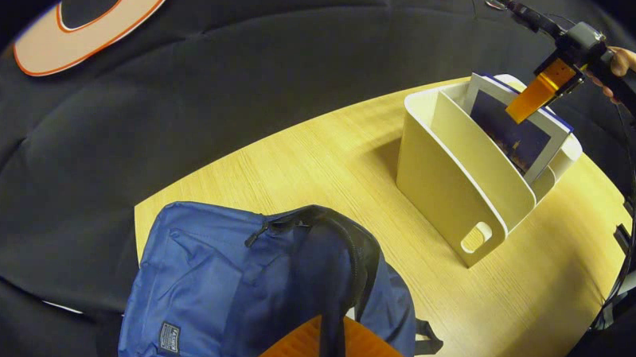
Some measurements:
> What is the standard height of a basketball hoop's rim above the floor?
10 feet (about 3.05 metres)
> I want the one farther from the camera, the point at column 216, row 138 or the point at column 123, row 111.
The point at column 216, row 138.
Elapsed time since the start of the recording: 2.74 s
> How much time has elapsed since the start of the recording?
The elapsed time since the start of the recording is 2.74 s.
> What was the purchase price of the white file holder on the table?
The price of the file holder cannot be determined from the photo.
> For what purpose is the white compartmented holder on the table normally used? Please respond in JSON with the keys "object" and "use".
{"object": "white compartmented holder", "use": "storing and organizing documents, books or magazines upright"}
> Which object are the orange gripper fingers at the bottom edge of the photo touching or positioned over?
A blue backpack
